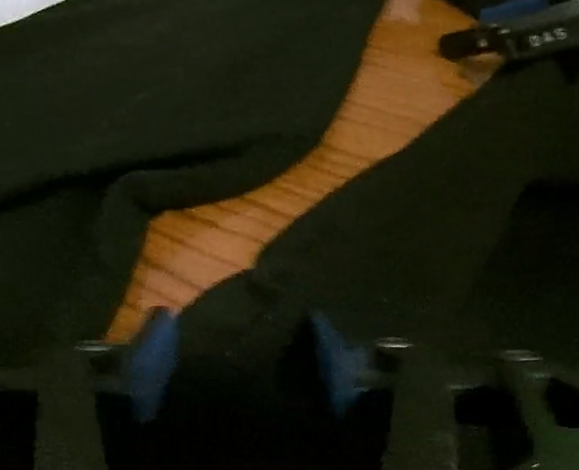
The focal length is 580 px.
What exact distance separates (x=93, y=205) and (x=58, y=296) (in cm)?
4.3

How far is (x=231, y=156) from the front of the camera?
0.248 metres

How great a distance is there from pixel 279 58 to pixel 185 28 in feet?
0.242

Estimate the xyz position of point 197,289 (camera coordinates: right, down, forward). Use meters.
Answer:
(-0.032, 0.019, 0.199)

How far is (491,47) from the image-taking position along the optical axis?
35.2cm

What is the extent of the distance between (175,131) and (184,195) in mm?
40

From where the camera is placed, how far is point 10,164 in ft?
0.729

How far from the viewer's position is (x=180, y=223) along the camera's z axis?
223 mm

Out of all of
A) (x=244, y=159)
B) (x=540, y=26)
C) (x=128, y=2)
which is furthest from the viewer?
(x=128, y=2)

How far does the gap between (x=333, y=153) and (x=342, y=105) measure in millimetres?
47

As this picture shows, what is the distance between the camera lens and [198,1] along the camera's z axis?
15.60 inches

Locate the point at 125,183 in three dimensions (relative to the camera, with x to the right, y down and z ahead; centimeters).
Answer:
(-6.1, -1.9, 21.3)

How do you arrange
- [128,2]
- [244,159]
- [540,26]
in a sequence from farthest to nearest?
[128,2], [540,26], [244,159]

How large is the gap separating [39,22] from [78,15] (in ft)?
0.092

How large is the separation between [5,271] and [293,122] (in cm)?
15.0

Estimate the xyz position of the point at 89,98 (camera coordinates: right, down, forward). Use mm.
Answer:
(-102, -69, 280)

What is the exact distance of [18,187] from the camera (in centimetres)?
20.5

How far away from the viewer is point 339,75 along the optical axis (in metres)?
0.325

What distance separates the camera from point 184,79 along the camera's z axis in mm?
299

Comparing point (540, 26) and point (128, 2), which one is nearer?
point (540, 26)

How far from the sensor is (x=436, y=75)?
349 mm
